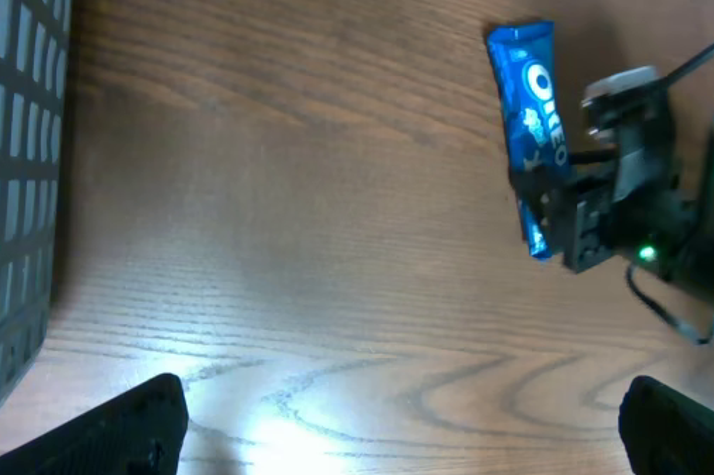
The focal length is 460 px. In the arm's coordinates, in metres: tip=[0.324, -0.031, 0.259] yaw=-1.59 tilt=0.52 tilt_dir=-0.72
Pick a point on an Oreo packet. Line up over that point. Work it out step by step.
Oreo packet: at (519, 44)
Spot straight below the gripper: (276, 260)
Error right in the image ≈ 0.193 m
Error up in the image ≈ 0.177 m
Image right, in the arm's axes = (cos(yaw), sin(yaw)) = (cos(-1.59), sin(-1.59)) = (-0.019, -1.000)
Image up, in the arm's axes = (-sin(yaw), cos(yaw)) = (1.000, -0.019)
Move = error right · image right + error up · image up = 0.193 · (-0.019, -1.000) + 0.177 · (1.000, -0.019) = (0.173, -0.196) m
Goal = tip + move = (0.324, -0.031) + (0.173, -0.196) = (0.497, -0.227) m
Distance to move = √(0.173² + (-0.196)²) = 0.261 m
Lined up before moving (within 0.02 m)? 0.261 ≥ 0.02, so no
